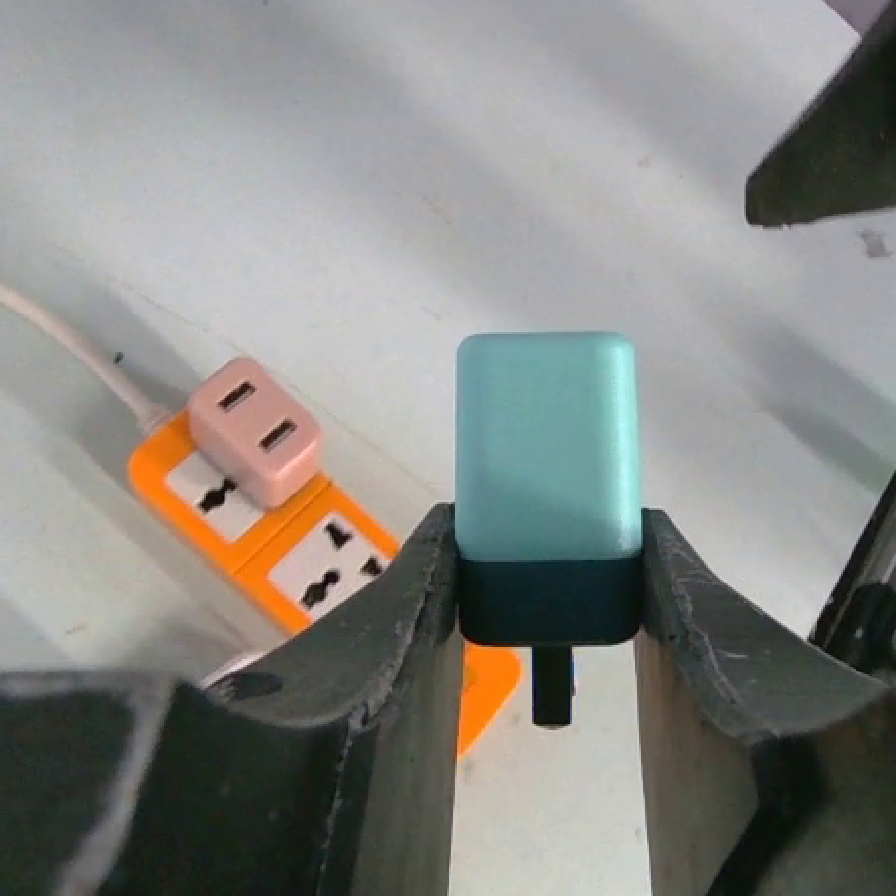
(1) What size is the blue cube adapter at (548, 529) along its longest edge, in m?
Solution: The true length of the blue cube adapter at (548, 529), not its pixel size, is 0.044 m.
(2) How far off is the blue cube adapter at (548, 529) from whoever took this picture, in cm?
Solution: Along the camera's viewing axis, the blue cube adapter at (548, 529) is 11.8 cm out.
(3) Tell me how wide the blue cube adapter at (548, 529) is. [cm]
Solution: The blue cube adapter at (548, 529) is roughly 2.6 cm across.
